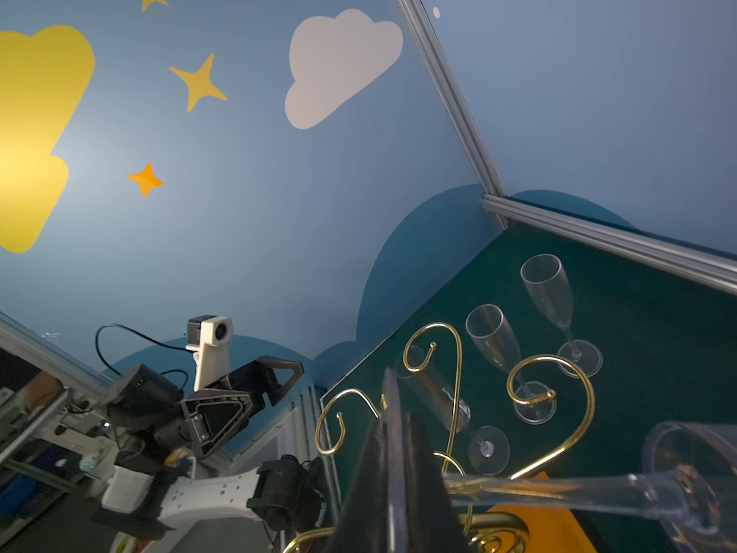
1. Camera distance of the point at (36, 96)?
55.7 centimetres
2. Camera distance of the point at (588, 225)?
57.6 centimetres
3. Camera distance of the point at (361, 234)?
80.8 centimetres
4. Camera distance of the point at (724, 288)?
40.2 centimetres
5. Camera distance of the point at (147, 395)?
41.5 centimetres
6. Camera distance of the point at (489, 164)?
79.6 centimetres
